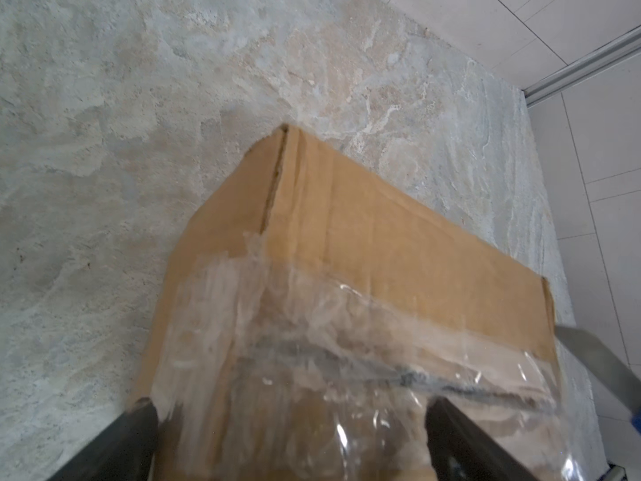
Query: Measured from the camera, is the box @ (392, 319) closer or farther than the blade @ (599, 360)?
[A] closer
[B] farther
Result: A
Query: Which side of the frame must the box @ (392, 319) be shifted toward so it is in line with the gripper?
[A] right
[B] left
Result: B
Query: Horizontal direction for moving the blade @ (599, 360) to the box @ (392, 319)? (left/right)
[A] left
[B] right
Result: A
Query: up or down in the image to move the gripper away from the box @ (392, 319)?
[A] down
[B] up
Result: A
